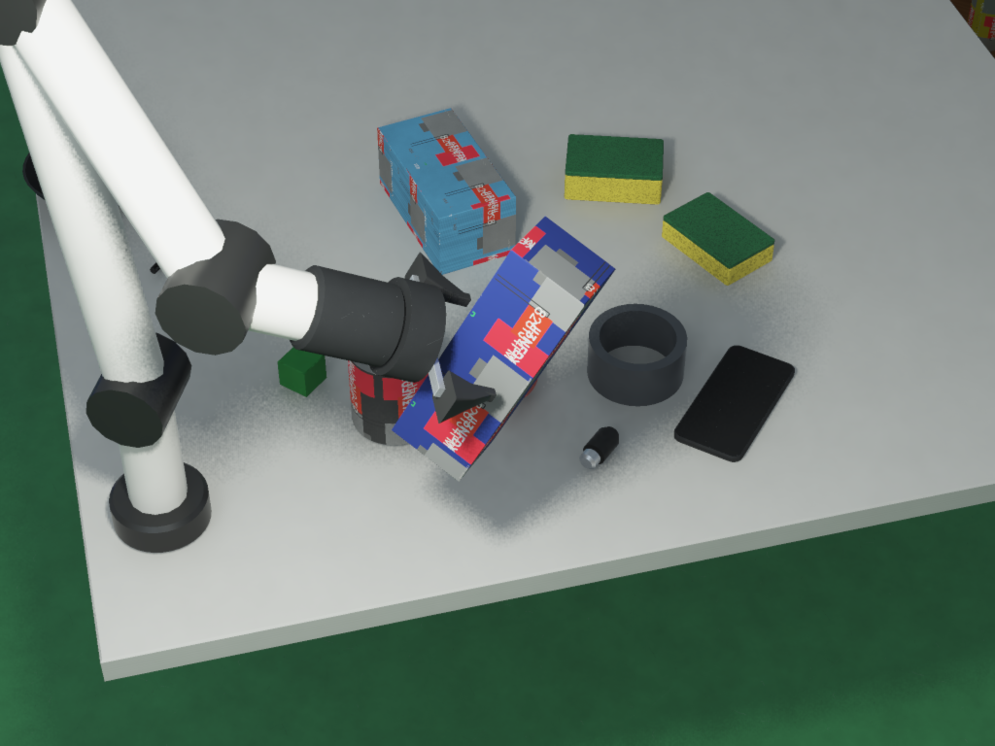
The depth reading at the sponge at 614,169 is 2.06 m.
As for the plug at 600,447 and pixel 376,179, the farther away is pixel 376,179.
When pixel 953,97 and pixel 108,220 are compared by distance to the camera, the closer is pixel 108,220.
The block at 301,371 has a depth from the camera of 1.84 m.
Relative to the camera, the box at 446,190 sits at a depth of 1.97 m.
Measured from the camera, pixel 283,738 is 2.38 m away.
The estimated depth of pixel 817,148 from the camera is 2.15 m.
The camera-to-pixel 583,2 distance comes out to 2.36 m.
